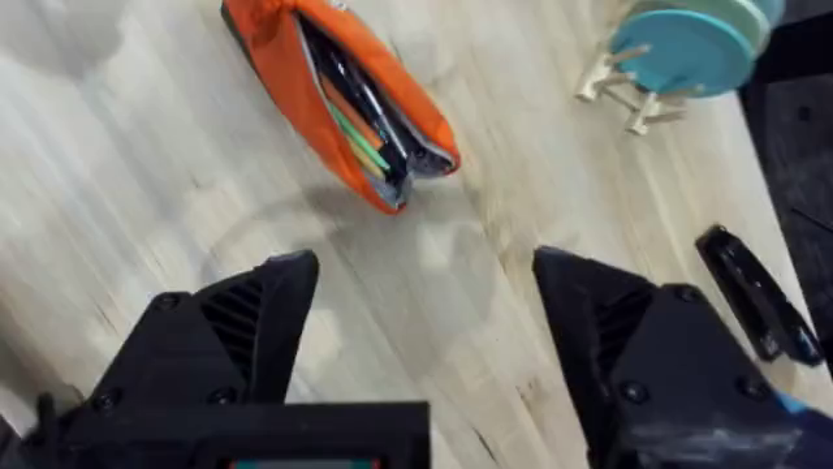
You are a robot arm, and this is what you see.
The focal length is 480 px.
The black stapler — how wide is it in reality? 2.3 in
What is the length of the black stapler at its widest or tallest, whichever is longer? 6.7 in
